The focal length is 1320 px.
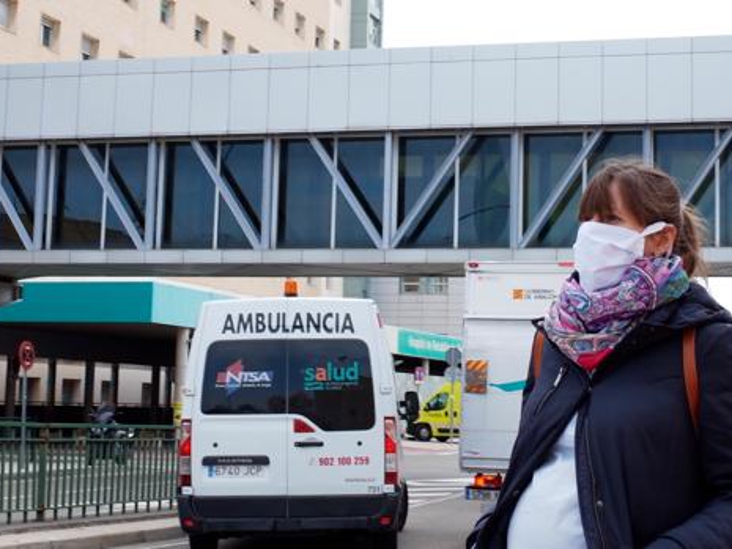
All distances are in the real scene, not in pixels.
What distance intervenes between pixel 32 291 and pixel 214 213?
12.4 meters

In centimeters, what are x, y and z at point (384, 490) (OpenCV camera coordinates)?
(18, 204, 1250)

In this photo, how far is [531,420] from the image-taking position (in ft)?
9.26

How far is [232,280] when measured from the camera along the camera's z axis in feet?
175

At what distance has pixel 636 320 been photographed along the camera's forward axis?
8.86 ft

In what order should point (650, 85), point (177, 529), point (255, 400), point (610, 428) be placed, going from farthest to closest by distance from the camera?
point (650, 85) > point (177, 529) > point (255, 400) > point (610, 428)

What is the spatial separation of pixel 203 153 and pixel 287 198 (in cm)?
199

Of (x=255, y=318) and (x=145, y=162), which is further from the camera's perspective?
(x=145, y=162)

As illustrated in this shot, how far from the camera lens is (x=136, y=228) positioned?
27.5 m

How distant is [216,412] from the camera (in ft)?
41.6

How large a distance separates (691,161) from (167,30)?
101 ft

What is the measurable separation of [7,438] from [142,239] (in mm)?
12660

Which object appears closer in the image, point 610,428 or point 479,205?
point 610,428

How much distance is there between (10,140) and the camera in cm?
2801

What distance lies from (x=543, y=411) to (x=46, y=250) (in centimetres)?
2583

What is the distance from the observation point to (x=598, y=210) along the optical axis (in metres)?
2.85

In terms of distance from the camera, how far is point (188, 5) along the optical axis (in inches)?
2065

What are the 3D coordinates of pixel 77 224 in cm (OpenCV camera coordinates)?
(-603, -106, 2792)

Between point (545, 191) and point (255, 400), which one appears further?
point (545, 191)

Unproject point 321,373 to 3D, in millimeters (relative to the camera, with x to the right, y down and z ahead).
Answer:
(-423, 952, 12735)

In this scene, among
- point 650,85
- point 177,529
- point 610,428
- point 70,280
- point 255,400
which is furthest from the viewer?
point 70,280

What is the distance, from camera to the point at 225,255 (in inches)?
1047

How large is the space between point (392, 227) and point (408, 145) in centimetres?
163
